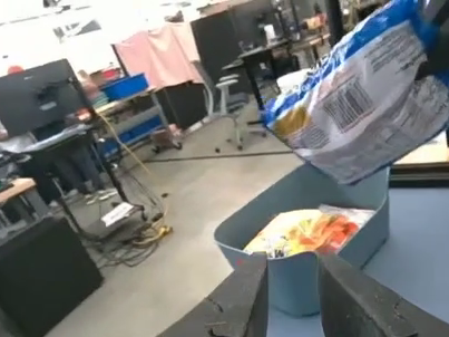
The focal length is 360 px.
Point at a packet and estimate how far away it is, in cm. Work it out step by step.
Position in the image: (360, 115)
Opposite edges: (331, 49), (410, 150)
Span in the image = √((410 - 331)² + (150 - 49)²) = 128 px
True span ≈ 9.2 cm
Depth = focal length × true span / span in the image = 360 × 9.2 / 128 = 25.9 cm
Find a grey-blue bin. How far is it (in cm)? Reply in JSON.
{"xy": [305, 190], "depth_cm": 67.9}
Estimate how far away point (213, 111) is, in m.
4.267
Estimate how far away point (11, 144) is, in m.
2.763
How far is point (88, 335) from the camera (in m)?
2.106
